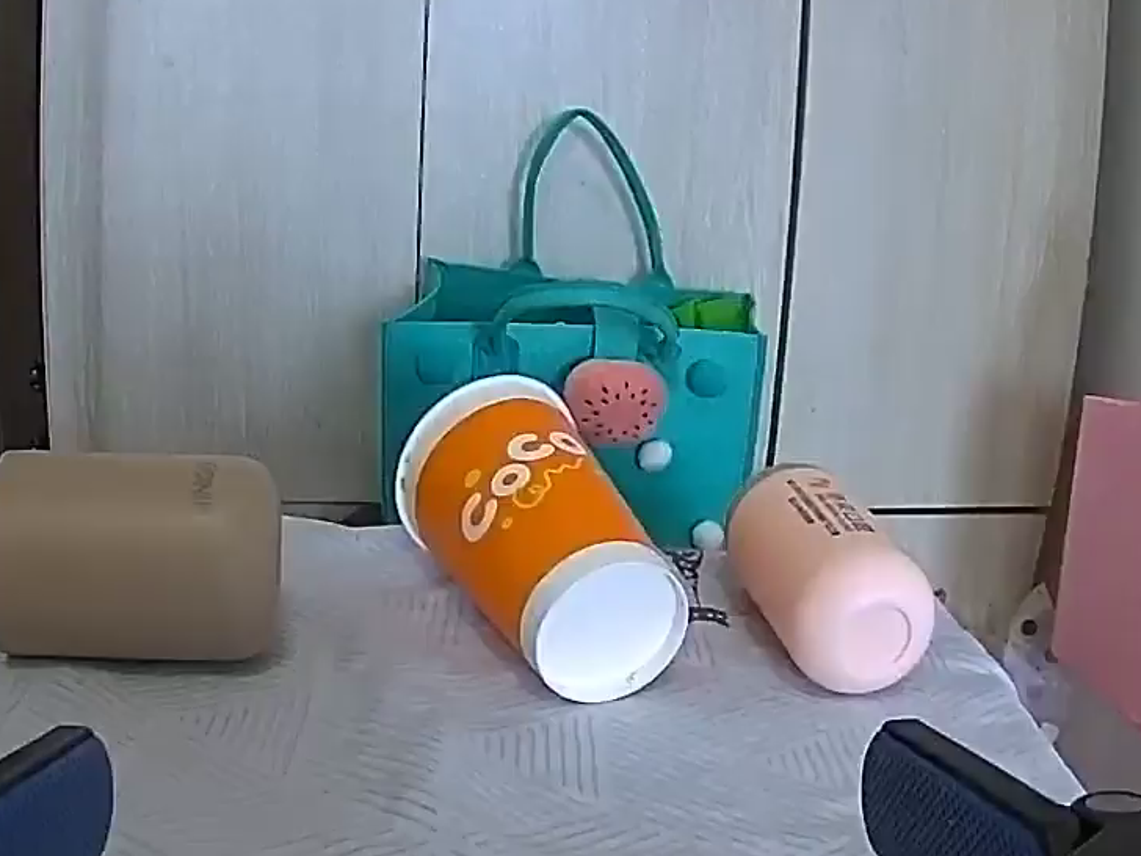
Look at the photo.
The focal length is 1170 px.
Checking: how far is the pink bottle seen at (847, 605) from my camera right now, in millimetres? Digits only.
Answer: 401
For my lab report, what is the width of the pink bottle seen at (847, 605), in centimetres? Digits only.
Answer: 5.4
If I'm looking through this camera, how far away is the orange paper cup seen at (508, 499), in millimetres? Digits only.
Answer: 428
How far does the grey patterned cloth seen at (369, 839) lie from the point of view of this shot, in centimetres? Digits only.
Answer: 31.6
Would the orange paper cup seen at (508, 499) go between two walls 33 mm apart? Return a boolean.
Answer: False
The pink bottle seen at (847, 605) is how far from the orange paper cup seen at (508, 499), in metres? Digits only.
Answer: 0.129
